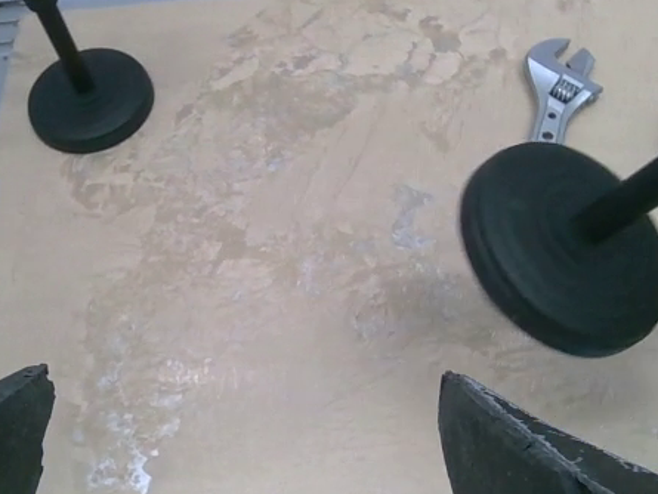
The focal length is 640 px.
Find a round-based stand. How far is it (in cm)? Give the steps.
Location: (581, 292)
Edges: (491, 159), (636, 343)
Span in pixels = sqrt((636 - 491)**2 + (343 - 159)**2) = 234 px
Real span ~ 10.4 cm
Depth = focal length * real span / span in pixels = 640 * 10.4 / 234 = 28.4 cm
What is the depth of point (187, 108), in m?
0.548
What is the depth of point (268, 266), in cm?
47.1
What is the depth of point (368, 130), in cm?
52.0
